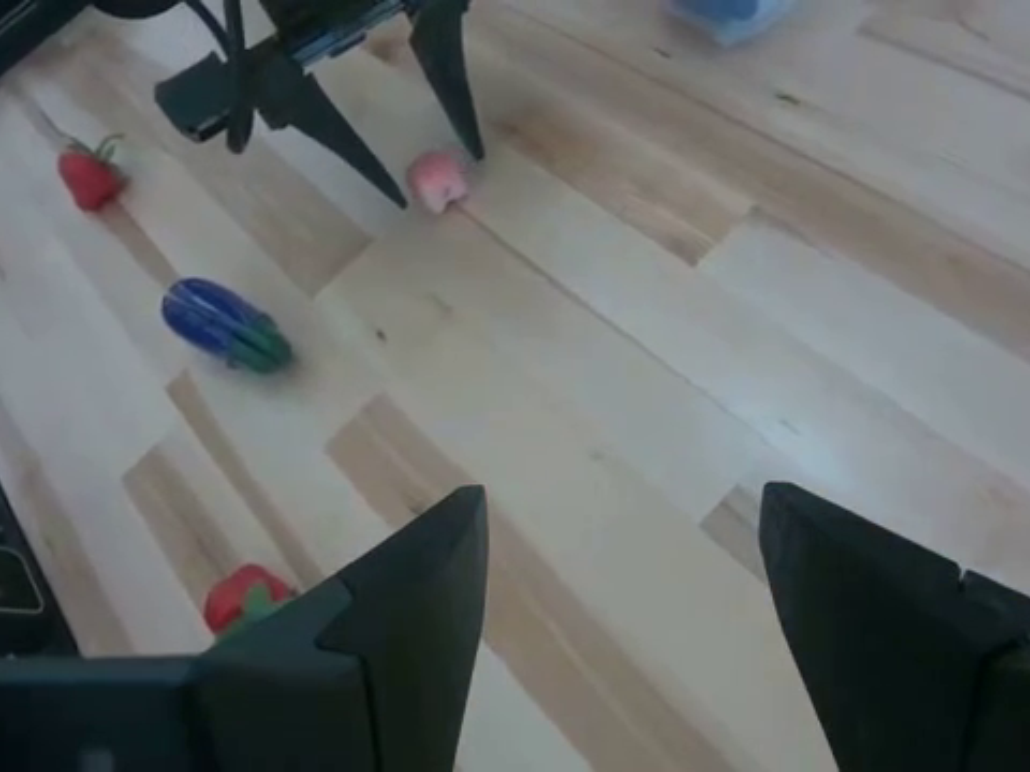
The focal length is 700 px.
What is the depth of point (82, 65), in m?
0.521
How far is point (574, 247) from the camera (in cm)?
34.0
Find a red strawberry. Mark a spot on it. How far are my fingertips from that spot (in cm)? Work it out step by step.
Where the fingertips would meet: pixel (628, 510), depth ≈ 10.9 cm
Red strawberry: pixel (93, 179), depth ≈ 42.8 cm
Ahead = object depth − fingertip depth = 42.8 − 10.9 = 31.9 cm
Right of the fingertips ≈ -30.0 cm
Down from the fingertips ≈ -15.0 cm
Distance = √(ahead² + right² + down²) = √(31.9² + (-30.0)² + (-15.0)²) = 46.3 cm
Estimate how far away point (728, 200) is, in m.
0.330
